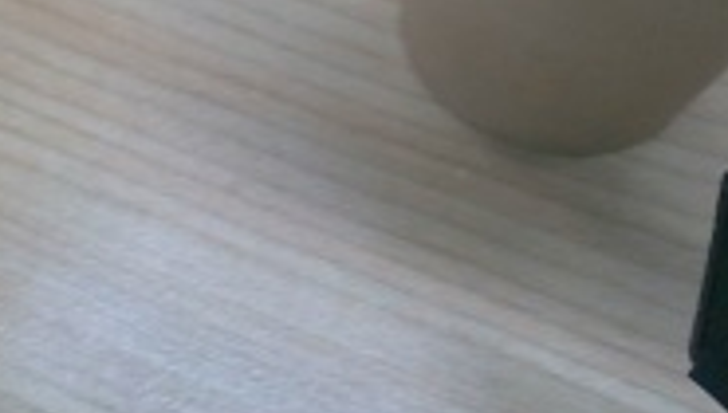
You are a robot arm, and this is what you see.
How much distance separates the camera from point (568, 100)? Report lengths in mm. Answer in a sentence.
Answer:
The camera is separated from point (568, 100) by 134 mm.
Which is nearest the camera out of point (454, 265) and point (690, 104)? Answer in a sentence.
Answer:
Of point (454, 265) and point (690, 104), the lower depth value goes to point (454, 265).
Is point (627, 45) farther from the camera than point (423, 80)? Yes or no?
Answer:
no
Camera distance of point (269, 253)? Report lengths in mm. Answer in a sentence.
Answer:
From the viewpoint of this photo, point (269, 253) is 134 mm away.
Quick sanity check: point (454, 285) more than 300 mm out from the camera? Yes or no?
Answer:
no
